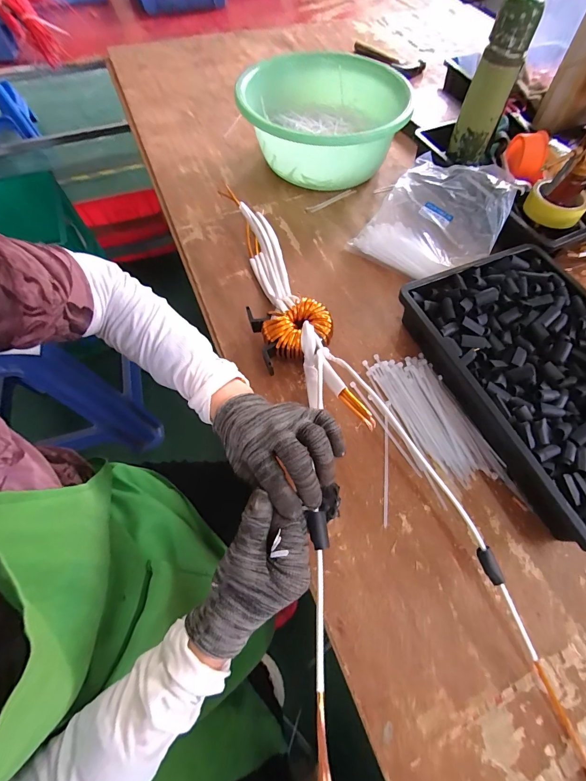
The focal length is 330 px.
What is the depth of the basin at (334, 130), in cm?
64.0
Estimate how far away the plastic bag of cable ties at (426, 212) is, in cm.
54.7
